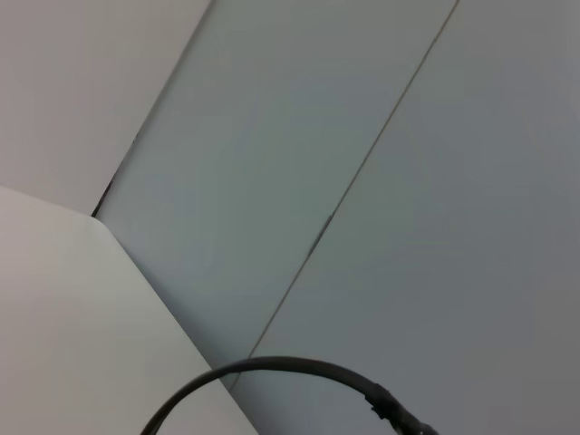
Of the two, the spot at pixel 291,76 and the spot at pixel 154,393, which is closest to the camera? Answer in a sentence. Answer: Checking the spot at pixel 291,76 against the spot at pixel 154,393, the one with less depth is the spot at pixel 154,393.
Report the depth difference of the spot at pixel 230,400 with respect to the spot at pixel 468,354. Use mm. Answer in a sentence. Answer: Relative to the camera, the spot at pixel 230,400 is deeper than the spot at pixel 468,354 by 124 millimetres.
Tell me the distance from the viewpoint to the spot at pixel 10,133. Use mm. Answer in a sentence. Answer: The distance from the camera to the spot at pixel 10,133 is 705 millimetres.
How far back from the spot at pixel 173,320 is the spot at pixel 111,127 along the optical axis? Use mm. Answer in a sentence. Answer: Relative to the camera, the spot at pixel 111,127 is deeper than the spot at pixel 173,320 by 143 millimetres.
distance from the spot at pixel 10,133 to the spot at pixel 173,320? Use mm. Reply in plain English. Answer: Straight-line distance, the spot at pixel 10,133 to the spot at pixel 173,320: 324 millimetres.
